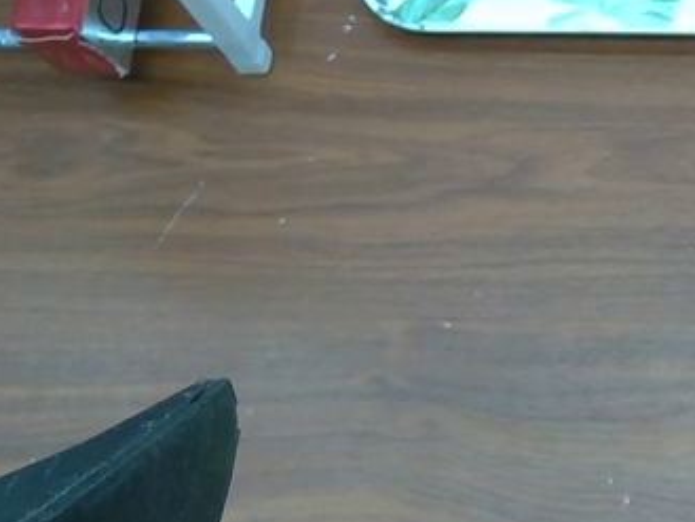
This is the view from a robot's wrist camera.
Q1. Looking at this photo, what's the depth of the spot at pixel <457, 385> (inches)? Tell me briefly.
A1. The spot at pixel <457, 385> lies at roughly 15.9 in from the camera.

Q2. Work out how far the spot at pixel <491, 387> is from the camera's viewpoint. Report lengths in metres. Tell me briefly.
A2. Along the camera's viewing axis, the spot at pixel <491, 387> is 0.399 m out.

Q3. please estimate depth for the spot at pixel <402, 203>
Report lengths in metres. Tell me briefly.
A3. Relative to the camera, the spot at pixel <402, 203> sits at a depth of 0.438 m.

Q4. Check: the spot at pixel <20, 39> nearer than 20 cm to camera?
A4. Nope

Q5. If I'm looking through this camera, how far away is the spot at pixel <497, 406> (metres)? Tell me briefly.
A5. In this image, the depth of the spot at pixel <497, 406> is roughly 0.396 m.

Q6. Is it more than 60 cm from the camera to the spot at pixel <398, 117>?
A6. Nope

